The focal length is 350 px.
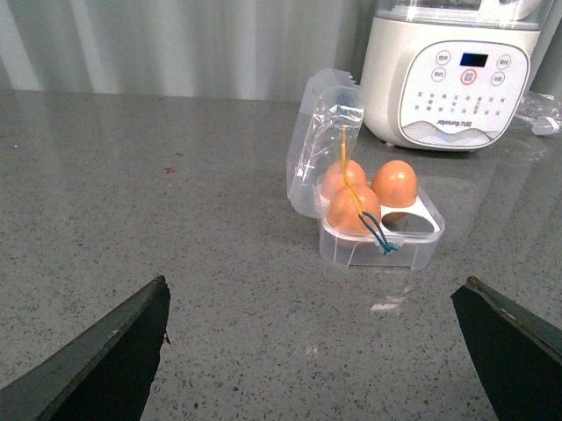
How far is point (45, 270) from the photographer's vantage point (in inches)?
10.51

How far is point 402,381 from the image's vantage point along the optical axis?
0.20 m

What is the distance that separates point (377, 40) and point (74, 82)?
0.59m

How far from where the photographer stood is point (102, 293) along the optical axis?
0.25 m

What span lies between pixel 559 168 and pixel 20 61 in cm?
96.0

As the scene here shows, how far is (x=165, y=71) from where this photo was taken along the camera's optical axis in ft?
2.27

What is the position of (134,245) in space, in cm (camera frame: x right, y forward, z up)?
(-12.4, 29.9, -2.5)

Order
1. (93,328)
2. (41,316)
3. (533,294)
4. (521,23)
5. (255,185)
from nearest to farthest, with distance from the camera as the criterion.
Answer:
(93,328), (41,316), (533,294), (255,185), (521,23)

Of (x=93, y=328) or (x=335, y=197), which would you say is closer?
(x=93, y=328)

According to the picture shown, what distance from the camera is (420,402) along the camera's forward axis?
19.0 centimetres

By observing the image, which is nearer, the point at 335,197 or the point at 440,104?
the point at 335,197

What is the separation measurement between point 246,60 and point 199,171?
0.36 metres

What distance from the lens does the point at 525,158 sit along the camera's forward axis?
53.2cm

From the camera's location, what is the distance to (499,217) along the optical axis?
373 millimetres

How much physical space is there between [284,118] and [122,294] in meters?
0.48

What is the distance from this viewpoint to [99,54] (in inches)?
26.52

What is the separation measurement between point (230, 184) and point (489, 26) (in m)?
0.36

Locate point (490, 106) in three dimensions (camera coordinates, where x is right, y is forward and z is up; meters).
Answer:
(0.269, 0.445, 0.140)

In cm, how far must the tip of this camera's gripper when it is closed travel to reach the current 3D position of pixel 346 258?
18.7

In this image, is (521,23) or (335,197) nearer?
(335,197)

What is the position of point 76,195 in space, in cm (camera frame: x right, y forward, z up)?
(-21.5, 36.8, 2.2)

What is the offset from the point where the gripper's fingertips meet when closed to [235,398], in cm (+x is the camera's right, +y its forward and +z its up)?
(-3.3, 8.6, -7.7)

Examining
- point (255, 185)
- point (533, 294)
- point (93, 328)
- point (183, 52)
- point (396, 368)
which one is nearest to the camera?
point (93, 328)

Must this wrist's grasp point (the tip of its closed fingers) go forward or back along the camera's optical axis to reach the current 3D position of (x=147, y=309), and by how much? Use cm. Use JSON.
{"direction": "back", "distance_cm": 1.7}

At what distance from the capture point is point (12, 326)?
0.725ft

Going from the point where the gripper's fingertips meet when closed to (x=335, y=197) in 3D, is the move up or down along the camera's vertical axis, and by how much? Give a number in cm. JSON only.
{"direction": "up", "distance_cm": 3.6}

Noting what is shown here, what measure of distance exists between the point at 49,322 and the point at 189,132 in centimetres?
37.7
